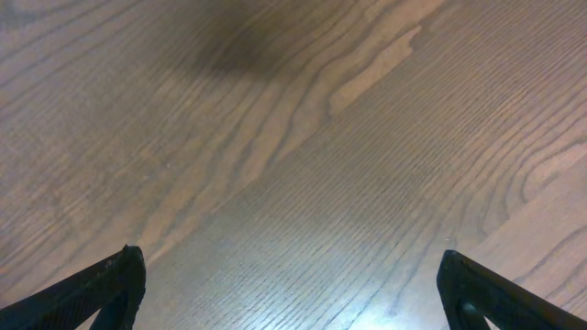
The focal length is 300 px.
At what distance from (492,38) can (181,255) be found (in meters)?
0.36

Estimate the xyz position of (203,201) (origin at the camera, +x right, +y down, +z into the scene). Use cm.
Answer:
(-8.1, 3.5, 27.6)

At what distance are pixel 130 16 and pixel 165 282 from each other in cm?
25.5

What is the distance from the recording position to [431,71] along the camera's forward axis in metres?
0.28

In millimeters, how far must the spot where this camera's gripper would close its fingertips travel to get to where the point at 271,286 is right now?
197

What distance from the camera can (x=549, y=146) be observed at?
0.28m

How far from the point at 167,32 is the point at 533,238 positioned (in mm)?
400

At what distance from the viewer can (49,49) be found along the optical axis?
0.919 ft

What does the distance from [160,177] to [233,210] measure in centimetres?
7.4

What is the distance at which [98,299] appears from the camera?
0.241ft

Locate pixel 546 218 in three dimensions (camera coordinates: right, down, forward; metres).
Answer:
(0.243, 0.052, 0.281)

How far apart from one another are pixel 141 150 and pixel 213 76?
97 millimetres

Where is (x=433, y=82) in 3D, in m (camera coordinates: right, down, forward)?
(0.137, -0.079, 0.285)

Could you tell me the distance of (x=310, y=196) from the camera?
0.913 feet

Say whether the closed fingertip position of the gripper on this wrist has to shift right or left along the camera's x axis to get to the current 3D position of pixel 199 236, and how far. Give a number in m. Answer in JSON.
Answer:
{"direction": "left", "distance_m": 0.084}

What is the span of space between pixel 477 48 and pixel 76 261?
431 mm

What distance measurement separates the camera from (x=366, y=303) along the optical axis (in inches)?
10.82

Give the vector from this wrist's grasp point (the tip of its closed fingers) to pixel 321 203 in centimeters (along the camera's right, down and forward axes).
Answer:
(2.9, 0.2, 18.3)

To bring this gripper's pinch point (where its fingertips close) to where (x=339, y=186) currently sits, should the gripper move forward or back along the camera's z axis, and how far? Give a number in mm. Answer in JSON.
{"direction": "forward", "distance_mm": 184}

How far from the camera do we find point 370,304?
275 mm

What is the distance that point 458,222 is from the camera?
27.9 cm

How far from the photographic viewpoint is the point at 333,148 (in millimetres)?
281
